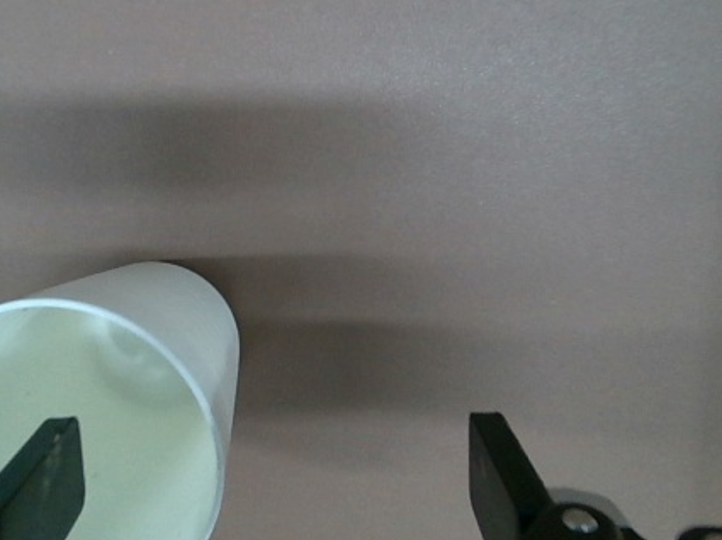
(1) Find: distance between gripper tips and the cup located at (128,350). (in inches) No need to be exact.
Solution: 3
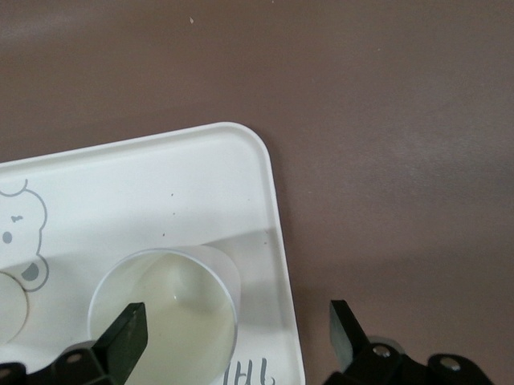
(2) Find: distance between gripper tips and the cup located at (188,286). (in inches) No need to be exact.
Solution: 3
